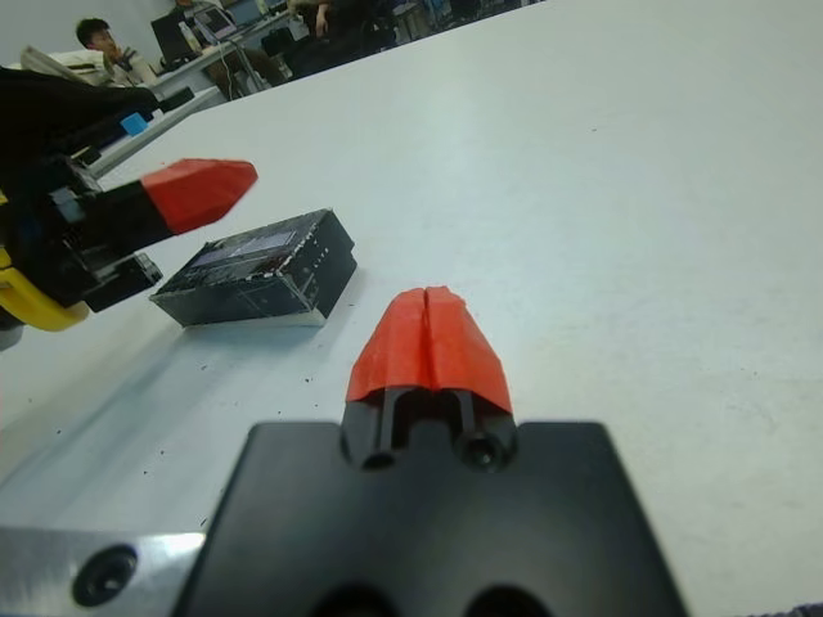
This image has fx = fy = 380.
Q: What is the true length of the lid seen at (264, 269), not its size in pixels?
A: It's about 0.120 m long.
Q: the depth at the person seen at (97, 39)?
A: The person seen at (97, 39) sits about 1.742 m away.
